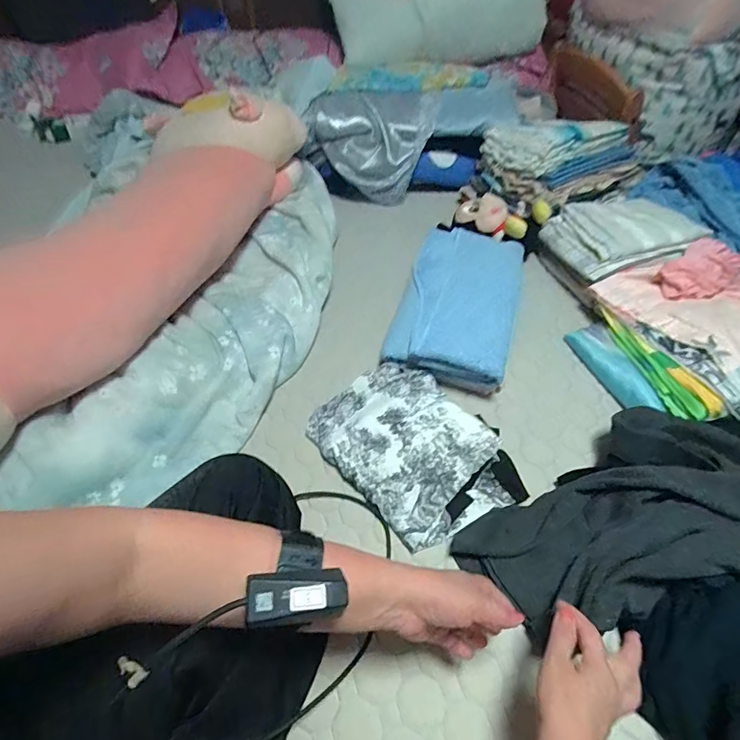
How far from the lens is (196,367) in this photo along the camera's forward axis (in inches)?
25.75

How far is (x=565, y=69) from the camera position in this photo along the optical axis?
135.8 cm

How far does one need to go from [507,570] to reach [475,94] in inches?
41.01

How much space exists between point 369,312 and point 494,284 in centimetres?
61.7

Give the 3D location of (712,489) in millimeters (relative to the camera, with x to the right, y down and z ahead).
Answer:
(364, 127, 473)

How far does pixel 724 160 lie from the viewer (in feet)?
3.887

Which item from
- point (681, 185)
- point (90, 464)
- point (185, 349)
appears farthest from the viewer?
point (681, 185)

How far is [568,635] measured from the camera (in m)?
0.400

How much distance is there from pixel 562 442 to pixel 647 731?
1.094ft

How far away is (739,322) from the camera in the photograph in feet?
2.378

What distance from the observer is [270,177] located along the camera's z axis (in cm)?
78.6

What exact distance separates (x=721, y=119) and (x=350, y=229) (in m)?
1.090

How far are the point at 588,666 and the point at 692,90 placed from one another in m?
1.422

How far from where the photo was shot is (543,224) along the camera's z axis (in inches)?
35.60

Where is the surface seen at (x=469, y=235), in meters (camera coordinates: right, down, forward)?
(0.195, -0.265, 0.877)

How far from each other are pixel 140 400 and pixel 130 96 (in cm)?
91.5

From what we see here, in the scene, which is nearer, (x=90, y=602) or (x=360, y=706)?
(x=90, y=602)

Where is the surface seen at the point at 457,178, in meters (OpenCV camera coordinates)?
(0.215, -0.473, 1.104)

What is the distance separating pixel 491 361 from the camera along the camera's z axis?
0.653 meters

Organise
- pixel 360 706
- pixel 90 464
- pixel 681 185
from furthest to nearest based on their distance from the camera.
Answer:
pixel 681 185, pixel 90 464, pixel 360 706

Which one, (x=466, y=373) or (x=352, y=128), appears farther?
(x=352, y=128)

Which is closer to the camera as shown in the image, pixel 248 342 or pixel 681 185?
pixel 248 342

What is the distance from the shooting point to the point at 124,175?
94.8 centimetres
